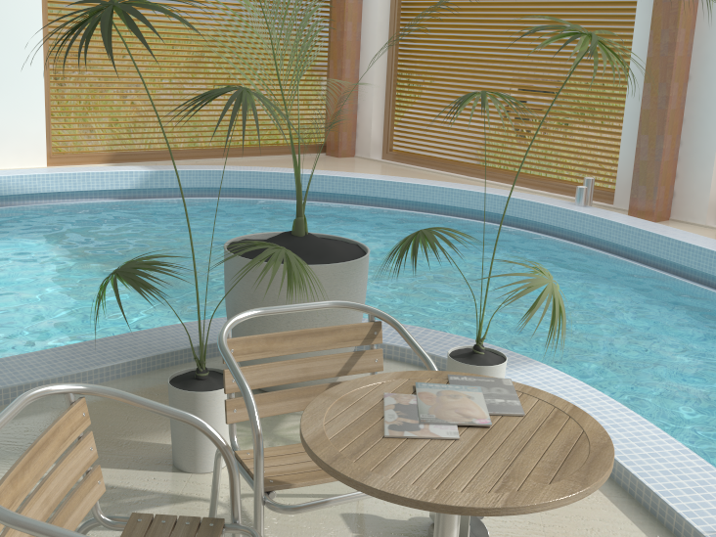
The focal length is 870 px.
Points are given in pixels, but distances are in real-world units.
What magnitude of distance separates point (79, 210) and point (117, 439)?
6.02 meters

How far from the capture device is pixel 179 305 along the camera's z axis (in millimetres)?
6003

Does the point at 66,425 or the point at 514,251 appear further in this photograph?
the point at 514,251

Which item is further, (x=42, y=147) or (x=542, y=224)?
(x=42, y=147)

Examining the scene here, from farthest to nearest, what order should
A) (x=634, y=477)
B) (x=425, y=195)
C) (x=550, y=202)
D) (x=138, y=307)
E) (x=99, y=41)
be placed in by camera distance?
(x=99, y=41) → (x=425, y=195) → (x=550, y=202) → (x=138, y=307) → (x=634, y=477)

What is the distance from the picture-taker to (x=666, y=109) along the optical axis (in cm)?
825

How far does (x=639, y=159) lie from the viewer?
8.55 meters

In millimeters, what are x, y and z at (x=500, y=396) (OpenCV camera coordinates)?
(351, 316, 2146)

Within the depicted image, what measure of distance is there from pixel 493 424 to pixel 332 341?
0.88 meters

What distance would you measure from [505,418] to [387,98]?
10.3 m

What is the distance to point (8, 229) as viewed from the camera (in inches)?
315

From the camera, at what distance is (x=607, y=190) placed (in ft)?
32.2

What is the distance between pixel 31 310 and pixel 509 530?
12.9ft

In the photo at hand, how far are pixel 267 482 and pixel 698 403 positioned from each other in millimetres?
3155

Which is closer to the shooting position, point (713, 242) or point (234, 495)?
point (234, 495)

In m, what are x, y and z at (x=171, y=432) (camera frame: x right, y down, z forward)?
(-0.68, 0.60, 3.21)

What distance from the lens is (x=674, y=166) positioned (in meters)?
8.54

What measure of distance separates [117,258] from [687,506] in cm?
529

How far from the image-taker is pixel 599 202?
9.52 metres

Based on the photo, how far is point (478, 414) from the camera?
2.02 metres

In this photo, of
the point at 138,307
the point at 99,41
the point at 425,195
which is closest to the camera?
the point at 138,307

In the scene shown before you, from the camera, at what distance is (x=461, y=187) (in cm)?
960

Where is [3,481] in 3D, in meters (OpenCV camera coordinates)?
(-0.70, 0.42, 1.73)
